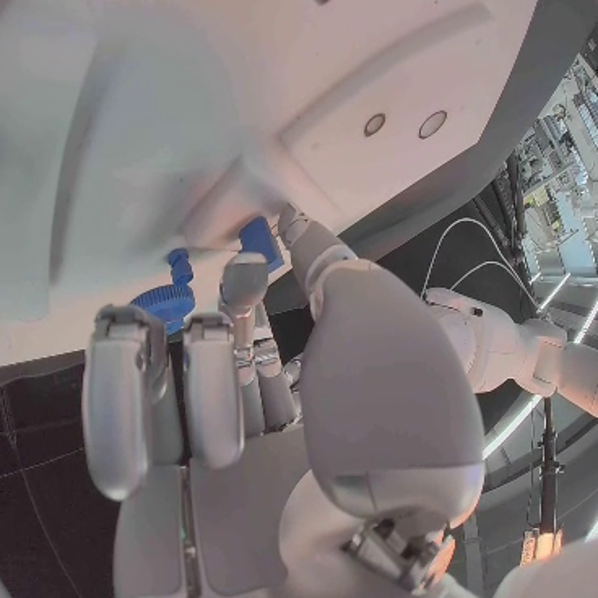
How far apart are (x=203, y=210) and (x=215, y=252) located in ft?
0.177

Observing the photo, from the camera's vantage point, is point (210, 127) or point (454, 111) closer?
point (210, 127)

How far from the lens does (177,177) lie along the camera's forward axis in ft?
0.264

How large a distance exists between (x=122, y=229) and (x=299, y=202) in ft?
0.339

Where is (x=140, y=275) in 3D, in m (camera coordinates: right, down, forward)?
(-0.105, -0.013, 0.124)

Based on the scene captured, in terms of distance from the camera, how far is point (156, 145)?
0.062 meters

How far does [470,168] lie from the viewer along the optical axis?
0.235 meters

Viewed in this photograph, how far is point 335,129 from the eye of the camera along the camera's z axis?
0.089m

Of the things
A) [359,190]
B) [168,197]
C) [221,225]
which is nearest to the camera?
[168,197]

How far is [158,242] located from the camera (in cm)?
10.8

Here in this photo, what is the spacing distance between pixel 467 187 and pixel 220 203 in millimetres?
442

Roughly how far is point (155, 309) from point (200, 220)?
3.15 inches

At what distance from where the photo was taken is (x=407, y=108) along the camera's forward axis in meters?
0.089

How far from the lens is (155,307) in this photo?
0.145 m

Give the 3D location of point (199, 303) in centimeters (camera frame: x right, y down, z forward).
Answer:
(-10.9, 0.4, 22.6)

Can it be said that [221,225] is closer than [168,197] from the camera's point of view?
No

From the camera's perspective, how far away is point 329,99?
7.8 centimetres

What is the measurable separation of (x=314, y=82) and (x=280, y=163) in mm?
39

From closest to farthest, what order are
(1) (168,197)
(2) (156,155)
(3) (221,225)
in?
(2) (156,155)
(1) (168,197)
(3) (221,225)

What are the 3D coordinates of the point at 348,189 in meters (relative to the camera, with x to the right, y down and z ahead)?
(0.035, -0.063, 0.147)

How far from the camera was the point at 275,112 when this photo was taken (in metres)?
0.077

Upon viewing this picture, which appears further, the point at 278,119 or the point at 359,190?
the point at 359,190
